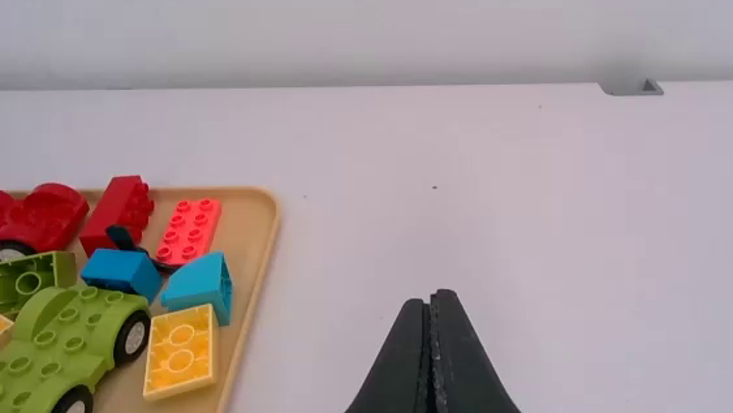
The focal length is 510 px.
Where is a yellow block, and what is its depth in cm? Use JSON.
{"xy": [180, 352], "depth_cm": 26.7}
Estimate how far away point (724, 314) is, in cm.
31.7
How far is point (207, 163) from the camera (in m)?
0.445
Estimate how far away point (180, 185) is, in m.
0.419
